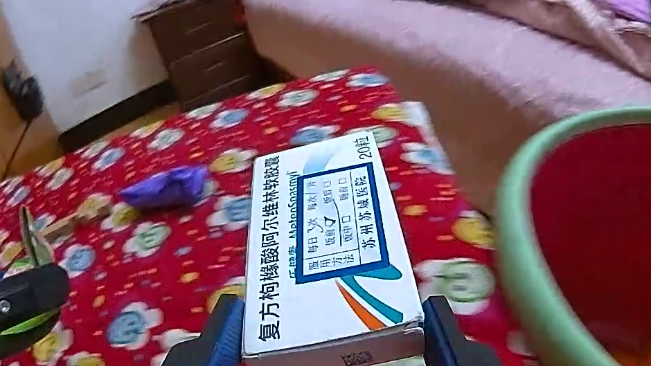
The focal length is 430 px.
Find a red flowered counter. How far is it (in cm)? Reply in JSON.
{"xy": [181, 289], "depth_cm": 24.9}
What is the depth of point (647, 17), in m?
0.516
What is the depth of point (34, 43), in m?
1.560
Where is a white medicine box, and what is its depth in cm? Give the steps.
Pixel: (330, 261)
Endpoints: (244, 277), (404, 240)
Span in the image = sqrt((404 - 244)^2 + (277 - 240)^2) = 164 px
Physical span ≈ 4.8 cm
Distance = focal length * physical span / span in the image = 430 * 4.8 / 164 = 12.6 cm
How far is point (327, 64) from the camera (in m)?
1.178
